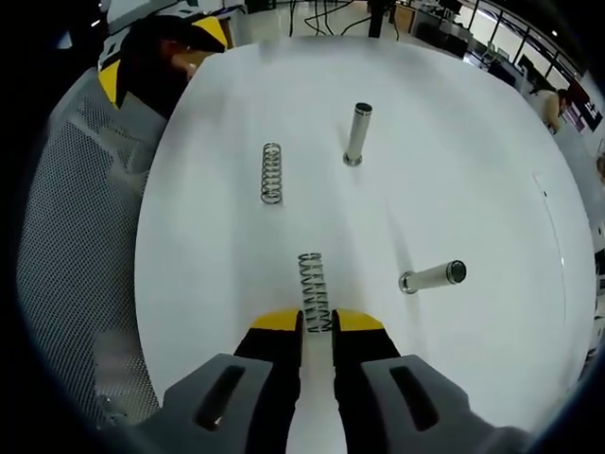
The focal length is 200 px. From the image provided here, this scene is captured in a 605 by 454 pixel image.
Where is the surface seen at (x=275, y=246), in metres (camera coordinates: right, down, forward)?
(-0.025, 0.017, 0.138)

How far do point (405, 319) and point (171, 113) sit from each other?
1.254 feet

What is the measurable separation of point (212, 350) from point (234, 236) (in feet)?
0.292

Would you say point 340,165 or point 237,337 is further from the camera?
point 340,165

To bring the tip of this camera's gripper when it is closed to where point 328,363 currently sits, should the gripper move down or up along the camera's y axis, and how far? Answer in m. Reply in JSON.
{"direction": "down", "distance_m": 0.032}

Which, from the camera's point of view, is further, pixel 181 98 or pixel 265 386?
pixel 181 98

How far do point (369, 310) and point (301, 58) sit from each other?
369 mm

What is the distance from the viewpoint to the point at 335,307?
122 millimetres

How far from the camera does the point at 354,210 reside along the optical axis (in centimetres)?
14.8

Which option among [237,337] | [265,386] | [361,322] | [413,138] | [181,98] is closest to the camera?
[265,386]

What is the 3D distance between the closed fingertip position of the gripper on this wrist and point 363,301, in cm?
3.2

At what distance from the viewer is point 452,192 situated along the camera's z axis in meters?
0.153

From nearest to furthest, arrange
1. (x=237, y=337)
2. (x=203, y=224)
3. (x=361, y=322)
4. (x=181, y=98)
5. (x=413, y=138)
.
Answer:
(x=361, y=322) → (x=237, y=337) → (x=203, y=224) → (x=413, y=138) → (x=181, y=98)

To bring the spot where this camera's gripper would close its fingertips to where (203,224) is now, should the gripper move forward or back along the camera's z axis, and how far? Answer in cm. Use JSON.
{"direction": "forward", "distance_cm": 2.0}

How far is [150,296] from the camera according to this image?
12.1 centimetres

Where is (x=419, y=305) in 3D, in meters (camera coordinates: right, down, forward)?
(0.078, 0.060, 0.119)

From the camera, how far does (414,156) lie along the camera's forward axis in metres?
0.168

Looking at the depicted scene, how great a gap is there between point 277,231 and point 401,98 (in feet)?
0.756

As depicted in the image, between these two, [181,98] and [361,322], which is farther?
[181,98]

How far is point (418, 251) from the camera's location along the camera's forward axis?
13.4cm

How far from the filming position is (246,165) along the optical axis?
165 mm

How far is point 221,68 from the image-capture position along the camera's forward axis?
0.854 feet

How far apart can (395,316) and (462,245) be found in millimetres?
86

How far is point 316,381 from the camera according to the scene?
10.2cm

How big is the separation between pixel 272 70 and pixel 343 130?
0.180 metres

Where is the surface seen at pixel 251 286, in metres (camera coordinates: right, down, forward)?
(-0.041, 0.044, 0.128)

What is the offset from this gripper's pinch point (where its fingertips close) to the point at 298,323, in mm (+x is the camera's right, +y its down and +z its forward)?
(-11, -9, -32)
